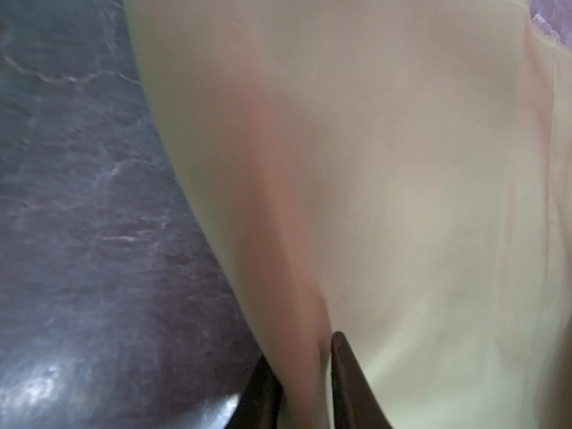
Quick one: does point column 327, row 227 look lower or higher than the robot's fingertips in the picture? higher
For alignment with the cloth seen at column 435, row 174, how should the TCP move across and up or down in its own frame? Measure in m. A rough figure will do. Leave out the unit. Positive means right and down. (0.06, -0.05)
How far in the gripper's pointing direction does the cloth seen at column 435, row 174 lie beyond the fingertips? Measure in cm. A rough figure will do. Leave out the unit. 4
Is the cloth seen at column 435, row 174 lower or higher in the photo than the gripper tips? higher
